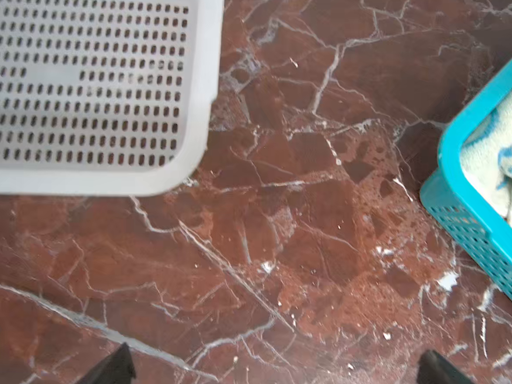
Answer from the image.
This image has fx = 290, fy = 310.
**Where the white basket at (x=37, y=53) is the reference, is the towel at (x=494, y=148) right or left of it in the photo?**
Right

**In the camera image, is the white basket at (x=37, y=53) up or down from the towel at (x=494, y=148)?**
Up

